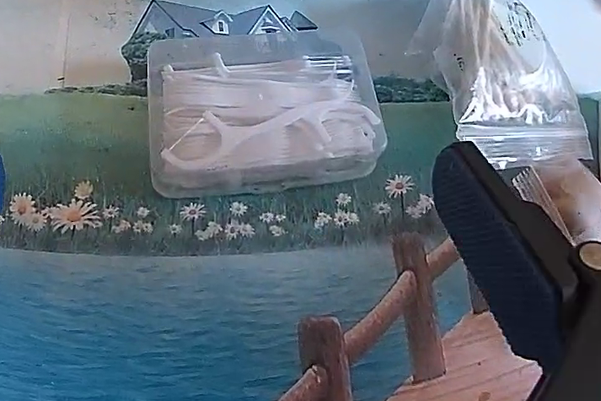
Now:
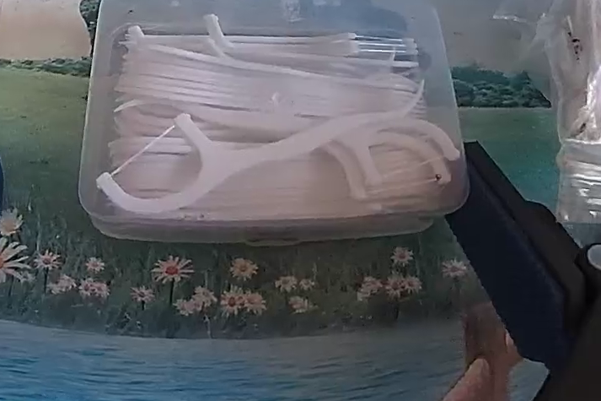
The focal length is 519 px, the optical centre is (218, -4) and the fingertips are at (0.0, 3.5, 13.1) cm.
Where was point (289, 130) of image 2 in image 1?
[271, 115]
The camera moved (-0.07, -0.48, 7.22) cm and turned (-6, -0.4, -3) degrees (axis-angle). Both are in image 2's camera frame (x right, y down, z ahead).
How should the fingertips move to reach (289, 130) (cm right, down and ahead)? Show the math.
In image 1: (271, 115)
Lens distortion: small
Corrected for the turn = (271, 115) rotated by (6, 0.4, 3) degrees = (269, 62)
Shift in y = 62 - 130 = -68 px
Pixels from centre = 62 - (-4) = 66 px
Depth = (focal length · move down - pixels from centre · move ahead) / shift = (519 · (-0.48) - 66 · 7.22) / (-68) = (-249.12 - 476.52) / (-68) = -725.64 / (-68) = 10.7 cm
Right of the camera = (x - centre x) · depth / focal length = (289 - 218) · 10.7 / 519 = 1.5 cm
Down from the camera = (y - centre y) · depth / focal length = (130 - (-4)) · 10.7 / 519 = 2.8 cm
From the fingertips = (right, down, depth) - fingertips = (1.5, 2.8, 10.7) - (0.0, 3.5, 13.1) = (1.5, -0.7, -2.4) cm
Would the fingertips close on that exact spot? maybe
